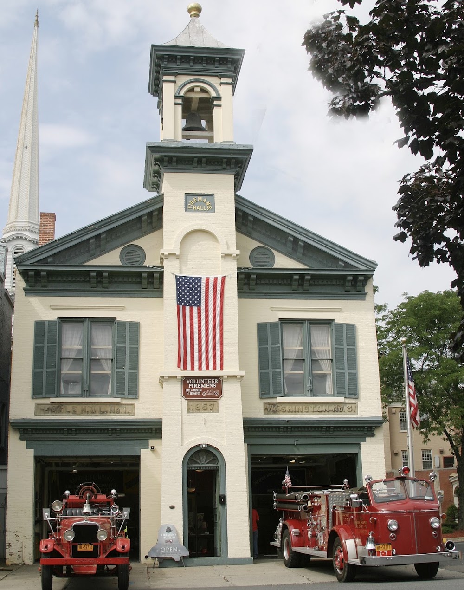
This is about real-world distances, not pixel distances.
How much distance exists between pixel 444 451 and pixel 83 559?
4755 centimetres

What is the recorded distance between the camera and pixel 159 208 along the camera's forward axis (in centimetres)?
2295

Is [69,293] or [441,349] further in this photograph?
[441,349]

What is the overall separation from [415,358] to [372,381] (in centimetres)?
1278

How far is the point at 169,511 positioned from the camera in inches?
785

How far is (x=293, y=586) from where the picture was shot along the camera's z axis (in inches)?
586

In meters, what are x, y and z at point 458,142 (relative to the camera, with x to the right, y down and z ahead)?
(2.53, -1.70, 8.45)

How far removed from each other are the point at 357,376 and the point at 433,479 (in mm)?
7147

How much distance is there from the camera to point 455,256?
923 cm

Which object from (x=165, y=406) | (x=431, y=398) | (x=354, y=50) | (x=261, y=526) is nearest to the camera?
(x=354, y=50)

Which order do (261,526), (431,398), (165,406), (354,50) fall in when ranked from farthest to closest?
1. (431,398)
2. (261,526)
3. (165,406)
4. (354,50)

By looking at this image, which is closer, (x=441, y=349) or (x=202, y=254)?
(x=202, y=254)

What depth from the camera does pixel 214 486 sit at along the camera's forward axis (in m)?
21.2

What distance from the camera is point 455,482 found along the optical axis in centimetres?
5278

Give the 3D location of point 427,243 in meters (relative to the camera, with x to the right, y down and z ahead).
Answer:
(2.40, -0.63, 9.30)

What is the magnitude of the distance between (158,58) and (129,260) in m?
6.23

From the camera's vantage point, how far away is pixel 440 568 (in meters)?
18.1

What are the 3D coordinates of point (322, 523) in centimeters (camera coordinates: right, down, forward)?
(199, 505, 1675)

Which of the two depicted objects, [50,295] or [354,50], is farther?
[50,295]

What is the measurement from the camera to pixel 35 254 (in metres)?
22.2

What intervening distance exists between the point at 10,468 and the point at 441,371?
67.1 ft

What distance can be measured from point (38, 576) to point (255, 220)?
39.1 feet

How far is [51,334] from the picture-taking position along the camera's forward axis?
2184cm
